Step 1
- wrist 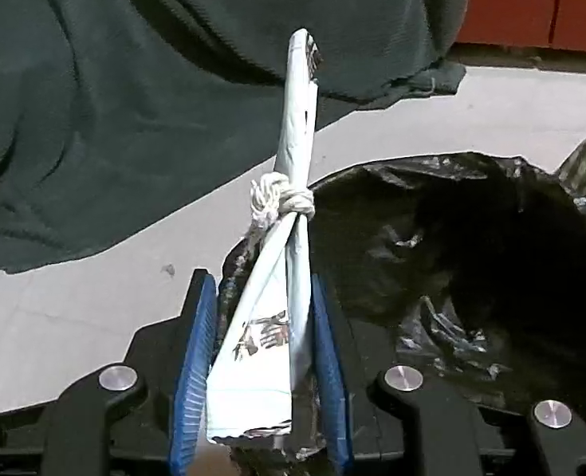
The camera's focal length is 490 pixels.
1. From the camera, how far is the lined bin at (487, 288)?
Approximately 30.6 centimetres
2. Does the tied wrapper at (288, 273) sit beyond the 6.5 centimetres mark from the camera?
Yep
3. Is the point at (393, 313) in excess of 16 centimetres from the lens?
Yep
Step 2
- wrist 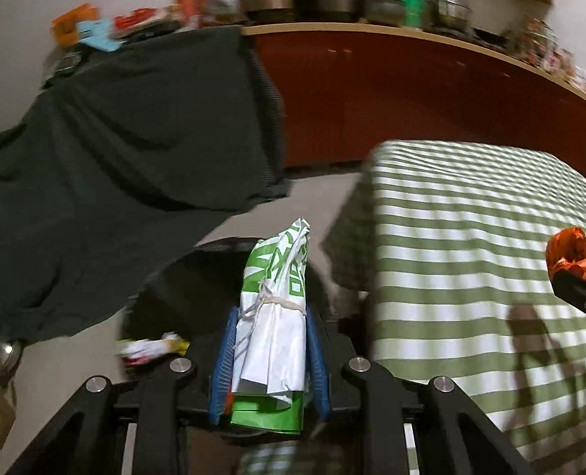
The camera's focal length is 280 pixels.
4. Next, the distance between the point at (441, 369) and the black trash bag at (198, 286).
Approximately 28.5 centimetres
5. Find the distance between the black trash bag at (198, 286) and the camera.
Approximately 33.5 centimetres
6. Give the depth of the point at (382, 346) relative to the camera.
Approximately 16.1 centimetres
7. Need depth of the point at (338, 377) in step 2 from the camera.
Approximately 7.3 centimetres
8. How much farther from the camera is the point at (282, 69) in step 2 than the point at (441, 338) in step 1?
69.8 centimetres
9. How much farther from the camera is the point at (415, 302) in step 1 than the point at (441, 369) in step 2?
17.3 centimetres
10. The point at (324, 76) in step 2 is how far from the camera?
Approximately 105.9 centimetres
